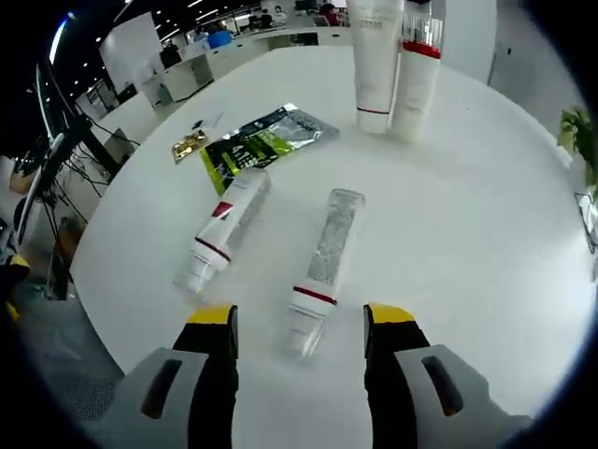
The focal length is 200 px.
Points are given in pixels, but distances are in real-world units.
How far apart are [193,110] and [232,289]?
42.0 cm

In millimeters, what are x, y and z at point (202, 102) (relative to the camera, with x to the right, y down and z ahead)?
(-239, -288, 375)

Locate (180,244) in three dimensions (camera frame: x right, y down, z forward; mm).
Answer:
(-118, 23, 169)

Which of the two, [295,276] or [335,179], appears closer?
[295,276]

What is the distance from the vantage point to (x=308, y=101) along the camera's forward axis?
28.1 cm

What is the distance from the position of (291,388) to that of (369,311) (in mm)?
79

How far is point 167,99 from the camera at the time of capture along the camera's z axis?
2.718 metres

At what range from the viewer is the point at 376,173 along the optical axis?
0.602 feet

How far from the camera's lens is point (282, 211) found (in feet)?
0.567

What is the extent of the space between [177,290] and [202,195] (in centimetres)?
10.5

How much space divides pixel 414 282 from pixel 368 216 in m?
0.067

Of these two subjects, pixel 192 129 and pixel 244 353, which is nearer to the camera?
pixel 244 353

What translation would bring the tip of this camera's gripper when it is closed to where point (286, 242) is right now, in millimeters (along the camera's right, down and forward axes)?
(-23, -38, 29)

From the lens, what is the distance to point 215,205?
188 mm

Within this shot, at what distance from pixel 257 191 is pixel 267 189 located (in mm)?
21

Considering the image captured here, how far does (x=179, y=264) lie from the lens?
15.8 cm

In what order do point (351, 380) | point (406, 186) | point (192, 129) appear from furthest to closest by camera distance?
1. point (192, 129)
2. point (406, 186)
3. point (351, 380)

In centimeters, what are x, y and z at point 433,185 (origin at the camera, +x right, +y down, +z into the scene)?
(13.6, -3.6, 16.8)

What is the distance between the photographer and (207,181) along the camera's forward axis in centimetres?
20.9

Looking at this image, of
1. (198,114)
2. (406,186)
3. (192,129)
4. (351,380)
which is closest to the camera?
(351,380)

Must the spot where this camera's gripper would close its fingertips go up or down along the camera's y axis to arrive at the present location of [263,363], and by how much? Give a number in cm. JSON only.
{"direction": "down", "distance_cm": 4.4}

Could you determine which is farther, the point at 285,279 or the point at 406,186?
the point at 406,186

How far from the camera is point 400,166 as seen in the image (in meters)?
0.185

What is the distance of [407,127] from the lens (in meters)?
0.190

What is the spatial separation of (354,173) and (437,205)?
0.090 m

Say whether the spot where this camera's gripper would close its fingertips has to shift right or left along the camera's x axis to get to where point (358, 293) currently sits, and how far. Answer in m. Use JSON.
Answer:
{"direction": "right", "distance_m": 0.030}

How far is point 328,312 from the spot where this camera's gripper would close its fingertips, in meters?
0.024
